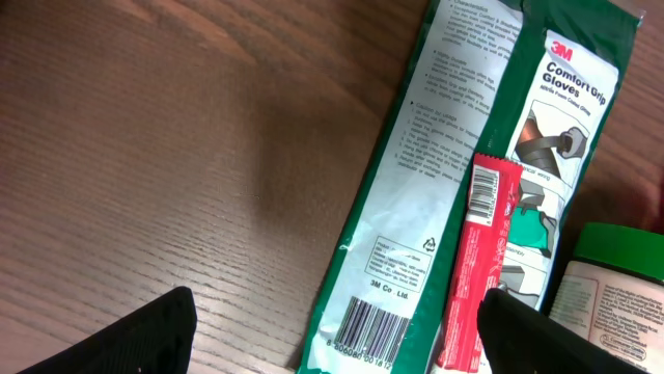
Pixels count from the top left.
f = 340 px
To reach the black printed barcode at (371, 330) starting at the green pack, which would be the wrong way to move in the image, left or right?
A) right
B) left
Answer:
A) right
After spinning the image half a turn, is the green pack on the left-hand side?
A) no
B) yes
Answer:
B) yes
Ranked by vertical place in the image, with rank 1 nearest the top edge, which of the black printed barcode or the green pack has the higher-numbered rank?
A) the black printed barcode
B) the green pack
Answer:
A) the black printed barcode
